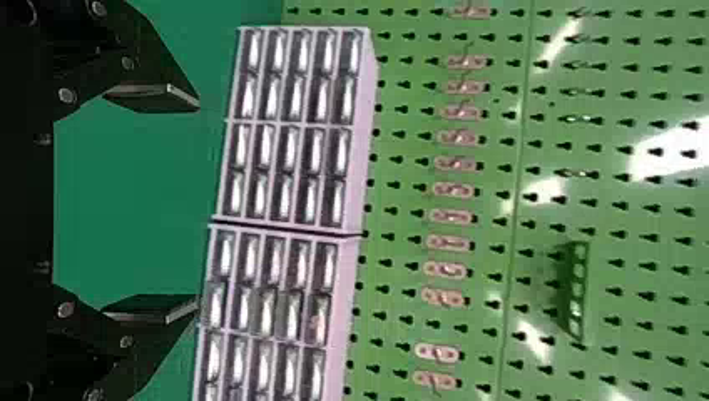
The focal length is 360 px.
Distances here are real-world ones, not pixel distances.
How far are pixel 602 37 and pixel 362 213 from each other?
21.32 inches

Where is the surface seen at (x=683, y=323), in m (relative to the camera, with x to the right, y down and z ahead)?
(0.539, 0.198, 0.590)

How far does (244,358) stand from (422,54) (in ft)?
2.06

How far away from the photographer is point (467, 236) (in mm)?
660

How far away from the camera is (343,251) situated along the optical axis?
56.5cm

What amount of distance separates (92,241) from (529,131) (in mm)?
677

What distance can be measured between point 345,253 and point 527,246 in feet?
1.08

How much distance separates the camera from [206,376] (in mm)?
570

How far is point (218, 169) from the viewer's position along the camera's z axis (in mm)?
587

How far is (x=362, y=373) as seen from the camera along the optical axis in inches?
26.45

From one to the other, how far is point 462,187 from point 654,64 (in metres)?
0.40

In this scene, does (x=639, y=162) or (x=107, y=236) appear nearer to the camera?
(x=107, y=236)

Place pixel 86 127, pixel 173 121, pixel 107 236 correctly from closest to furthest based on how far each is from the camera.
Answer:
pixel 86 127
pixel 107 236
pixel 173 121

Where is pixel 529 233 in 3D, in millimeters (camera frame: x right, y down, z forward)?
(309, 52, 642)

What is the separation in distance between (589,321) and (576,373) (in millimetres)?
134

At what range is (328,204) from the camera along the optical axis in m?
0.56

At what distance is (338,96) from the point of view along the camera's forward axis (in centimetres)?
56.6

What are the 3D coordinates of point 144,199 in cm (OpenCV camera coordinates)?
(-25.9, -0.5, 44.0)

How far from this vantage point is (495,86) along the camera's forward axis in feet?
2.20

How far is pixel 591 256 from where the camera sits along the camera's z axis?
1.864 feet

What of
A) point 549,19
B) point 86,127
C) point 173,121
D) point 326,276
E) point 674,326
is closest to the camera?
point 86,127

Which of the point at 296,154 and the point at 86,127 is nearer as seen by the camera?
the point at 86,127

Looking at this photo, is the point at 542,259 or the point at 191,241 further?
the point at 542,259
